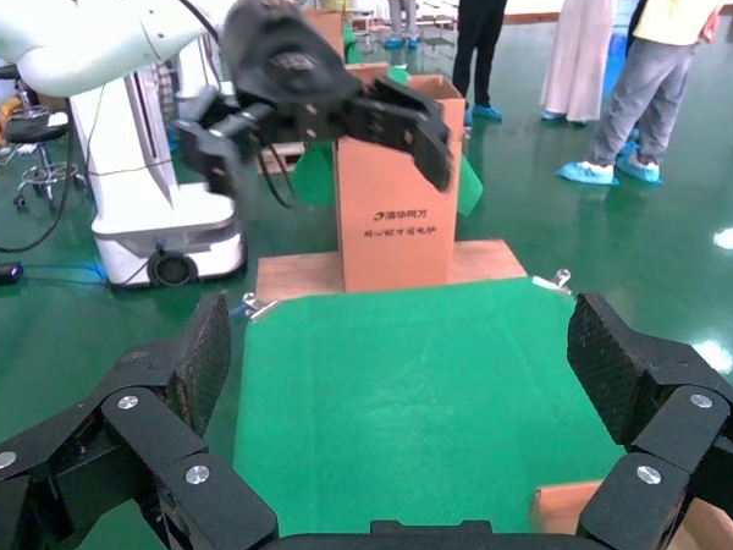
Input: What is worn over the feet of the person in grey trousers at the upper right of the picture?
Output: Blue shoe covers
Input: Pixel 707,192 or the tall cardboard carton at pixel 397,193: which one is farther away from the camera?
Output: pixel 707,192
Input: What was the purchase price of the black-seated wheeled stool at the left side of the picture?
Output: The photo cannot show this
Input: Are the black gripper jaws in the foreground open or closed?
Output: Open
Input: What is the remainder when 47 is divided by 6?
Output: The remainder is 5, since 6 multiplied by 7 is 42.
